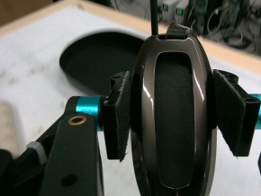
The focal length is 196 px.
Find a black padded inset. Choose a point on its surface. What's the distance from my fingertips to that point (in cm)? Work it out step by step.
Where the fingertips would meet: pixel (171, 108), depth ≈ 11.2 cm
Black padded inset: pixel (170, 120), depth ≈ 9.4 cm
Forward = object depth - fingertip depth = 9.4 - 11.2 = -1.8 cm
Right of the fingertips ≈ -0.2 cm
Down from the fingertips ≈ 0.5 cm
Straight-line distance = √(forward² + right² + down²) = √((-1.8)² + (-0.2)² + 0.5²) = 1.9 cm
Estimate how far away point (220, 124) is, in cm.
9.4
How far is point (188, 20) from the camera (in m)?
1.60
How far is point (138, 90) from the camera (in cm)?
9.6
